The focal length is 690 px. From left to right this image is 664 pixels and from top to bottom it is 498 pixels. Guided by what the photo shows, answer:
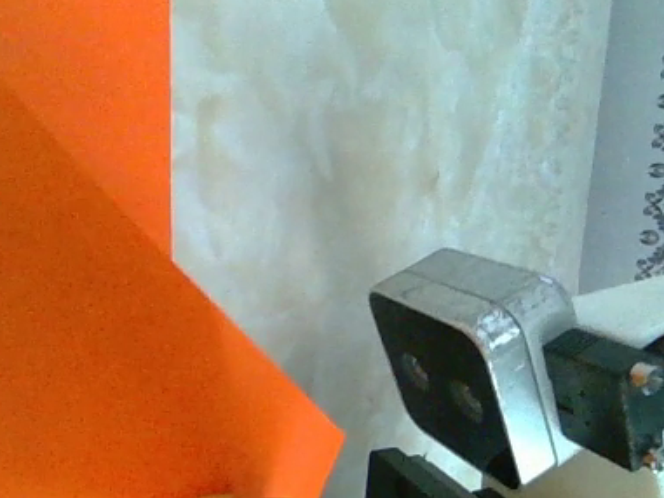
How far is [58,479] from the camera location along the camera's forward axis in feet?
0.282

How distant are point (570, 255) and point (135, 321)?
0.509 m

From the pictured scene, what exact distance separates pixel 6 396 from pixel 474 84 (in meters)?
0.244

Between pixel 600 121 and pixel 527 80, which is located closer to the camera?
pixel 527 80

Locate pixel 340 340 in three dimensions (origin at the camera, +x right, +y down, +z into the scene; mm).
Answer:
(2, 27, 200)

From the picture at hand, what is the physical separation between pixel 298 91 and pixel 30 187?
0.098m

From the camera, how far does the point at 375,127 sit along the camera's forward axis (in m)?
0.206

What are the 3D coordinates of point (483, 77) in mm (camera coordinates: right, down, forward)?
(61, -70, 296)

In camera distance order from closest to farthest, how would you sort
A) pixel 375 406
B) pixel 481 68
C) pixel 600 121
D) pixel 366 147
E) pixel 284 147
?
pixel 284 147
pixel 366 147
pixel 375 406
pixel 481 68
pixel 600 121

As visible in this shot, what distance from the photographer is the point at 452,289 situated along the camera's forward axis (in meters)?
0.146

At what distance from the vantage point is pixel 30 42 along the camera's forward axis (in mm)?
94

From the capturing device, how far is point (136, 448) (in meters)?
0.088

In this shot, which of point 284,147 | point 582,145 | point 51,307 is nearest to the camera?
point 51,307

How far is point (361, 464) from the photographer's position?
0.731 ft

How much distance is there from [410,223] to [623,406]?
0.395 ft

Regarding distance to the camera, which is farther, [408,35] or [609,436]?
[408,35]

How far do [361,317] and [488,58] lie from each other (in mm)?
146

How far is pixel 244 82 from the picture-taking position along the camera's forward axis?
0.474 ft

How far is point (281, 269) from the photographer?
16.6cm

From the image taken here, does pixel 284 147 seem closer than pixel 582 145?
Yes

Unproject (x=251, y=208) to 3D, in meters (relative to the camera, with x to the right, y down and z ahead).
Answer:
(-0.018, -0.009, 0.152)

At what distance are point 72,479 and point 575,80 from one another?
0.466 metres

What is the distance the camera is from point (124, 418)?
0.087 metres
